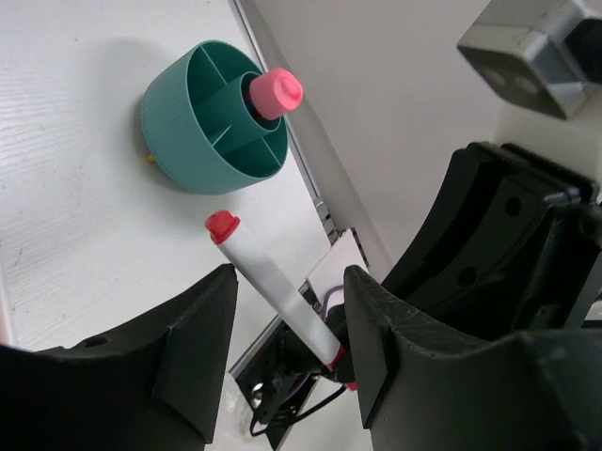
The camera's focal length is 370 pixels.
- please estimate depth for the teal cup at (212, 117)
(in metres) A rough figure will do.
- The camera is 0.37 metres from the teal cup at (212, 117).
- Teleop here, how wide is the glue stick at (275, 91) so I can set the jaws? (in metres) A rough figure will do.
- It's about 0.05 metres across.
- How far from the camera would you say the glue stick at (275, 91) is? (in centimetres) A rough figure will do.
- Close to 34 centimetres.
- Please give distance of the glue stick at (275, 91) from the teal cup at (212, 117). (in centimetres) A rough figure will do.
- Just about 7 centimetres.
